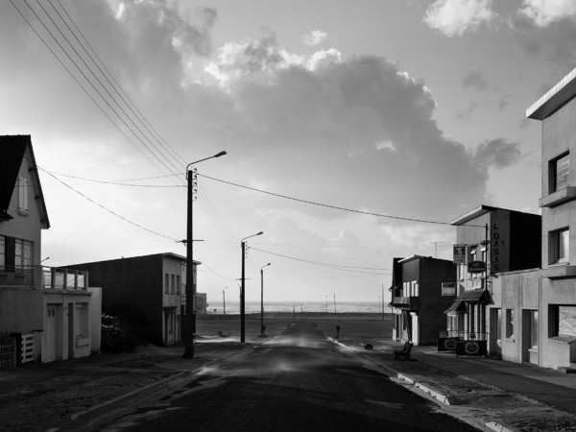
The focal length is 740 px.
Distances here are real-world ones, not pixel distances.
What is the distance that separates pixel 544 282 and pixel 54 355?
21.6 metres

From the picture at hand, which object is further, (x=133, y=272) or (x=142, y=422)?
(x=133, y=272)

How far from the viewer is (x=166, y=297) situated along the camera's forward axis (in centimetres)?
5894

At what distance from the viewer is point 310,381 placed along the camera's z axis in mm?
22250

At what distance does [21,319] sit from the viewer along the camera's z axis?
3119cm

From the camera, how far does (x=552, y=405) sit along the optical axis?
16.3 m

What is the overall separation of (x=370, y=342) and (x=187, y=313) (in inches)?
1358

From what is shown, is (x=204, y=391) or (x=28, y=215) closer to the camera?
(x=204, y=391)

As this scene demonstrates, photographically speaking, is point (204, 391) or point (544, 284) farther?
point (544, 284)

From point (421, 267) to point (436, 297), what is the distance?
278 centimetres

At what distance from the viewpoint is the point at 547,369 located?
29422 mm

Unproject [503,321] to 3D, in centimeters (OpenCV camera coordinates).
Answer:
(1077, 525, 3700)

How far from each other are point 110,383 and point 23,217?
1937 cm

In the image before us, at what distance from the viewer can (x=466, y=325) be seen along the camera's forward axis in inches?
1885

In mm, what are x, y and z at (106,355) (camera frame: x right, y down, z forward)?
(-9498, 7293, 38656)

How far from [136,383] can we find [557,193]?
57.0 ft

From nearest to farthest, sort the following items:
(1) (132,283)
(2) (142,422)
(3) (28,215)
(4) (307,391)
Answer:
(2) (142,422) → (4) (307,391) → (3) (28,215) → (1) (132,283)

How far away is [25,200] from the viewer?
38781 millimetres

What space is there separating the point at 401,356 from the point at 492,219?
9.89 m

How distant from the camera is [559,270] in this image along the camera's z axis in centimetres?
2775

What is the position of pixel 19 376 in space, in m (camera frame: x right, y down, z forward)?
(-8.82, 5.28, 24.33)

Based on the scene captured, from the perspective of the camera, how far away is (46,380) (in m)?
23.2

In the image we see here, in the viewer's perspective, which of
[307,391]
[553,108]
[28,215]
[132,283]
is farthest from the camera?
[132,283]
